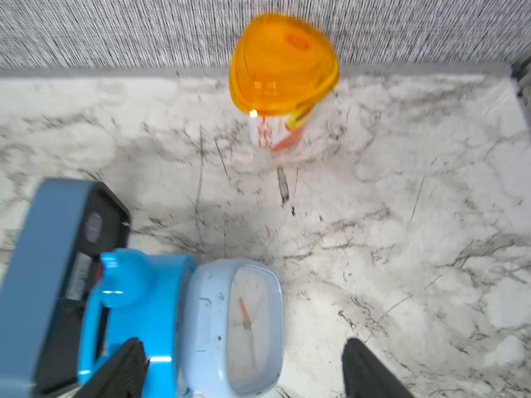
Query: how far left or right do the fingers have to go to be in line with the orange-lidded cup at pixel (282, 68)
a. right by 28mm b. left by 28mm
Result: a
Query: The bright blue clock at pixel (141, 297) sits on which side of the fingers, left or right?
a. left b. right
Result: a
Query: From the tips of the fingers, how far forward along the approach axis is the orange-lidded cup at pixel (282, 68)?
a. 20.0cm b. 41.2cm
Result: a
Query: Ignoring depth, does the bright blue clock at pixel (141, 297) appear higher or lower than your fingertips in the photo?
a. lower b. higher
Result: b
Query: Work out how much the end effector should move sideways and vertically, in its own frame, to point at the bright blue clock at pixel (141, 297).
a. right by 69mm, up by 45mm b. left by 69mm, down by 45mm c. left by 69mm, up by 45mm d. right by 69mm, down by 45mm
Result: b
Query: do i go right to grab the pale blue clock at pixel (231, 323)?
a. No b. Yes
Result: a
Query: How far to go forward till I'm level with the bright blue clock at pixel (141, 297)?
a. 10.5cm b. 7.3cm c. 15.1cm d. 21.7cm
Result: b
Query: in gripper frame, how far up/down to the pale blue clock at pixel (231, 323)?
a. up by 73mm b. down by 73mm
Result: b
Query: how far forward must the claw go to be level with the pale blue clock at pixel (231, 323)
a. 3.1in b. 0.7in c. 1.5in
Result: a
